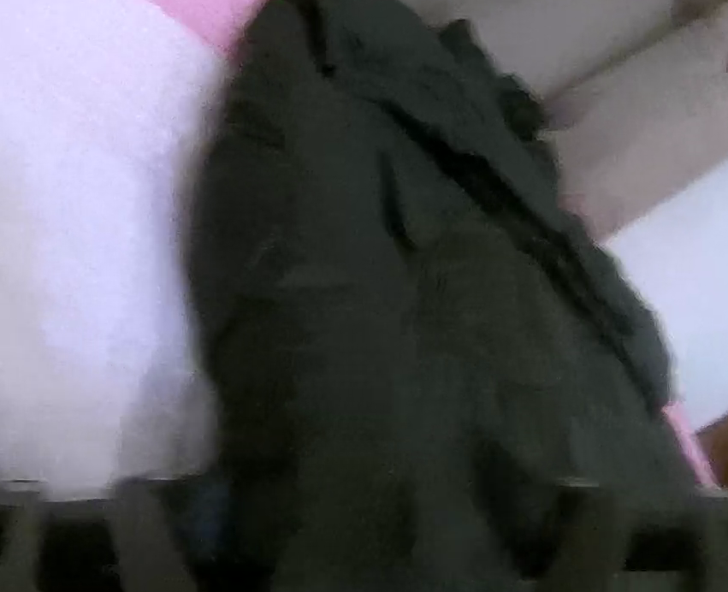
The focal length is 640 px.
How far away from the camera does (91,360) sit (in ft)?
0.438

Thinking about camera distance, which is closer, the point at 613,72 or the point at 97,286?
the point at 97,286

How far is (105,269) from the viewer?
0.152 m

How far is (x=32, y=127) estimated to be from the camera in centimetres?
15.5

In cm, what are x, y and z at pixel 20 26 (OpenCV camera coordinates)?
(-11.3, -8.9, 17.3)

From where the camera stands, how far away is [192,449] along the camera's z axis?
0.143 m

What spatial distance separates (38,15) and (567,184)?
2.342 feet

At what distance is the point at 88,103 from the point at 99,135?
0.014 meters

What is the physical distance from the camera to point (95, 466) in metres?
0.120

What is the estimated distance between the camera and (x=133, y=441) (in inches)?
5.16

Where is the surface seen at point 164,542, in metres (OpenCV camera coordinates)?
(-0.027, 0.033, 0.078)

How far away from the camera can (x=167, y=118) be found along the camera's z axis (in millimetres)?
217

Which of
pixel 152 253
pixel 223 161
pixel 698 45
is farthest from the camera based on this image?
pixel 698 45

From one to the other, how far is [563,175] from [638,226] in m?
0.176

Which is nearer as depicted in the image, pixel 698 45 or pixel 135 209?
pixel 135 209

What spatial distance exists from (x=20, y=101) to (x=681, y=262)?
37.67 inches

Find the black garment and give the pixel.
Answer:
(381, 243)

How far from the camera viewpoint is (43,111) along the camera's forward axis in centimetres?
16.3
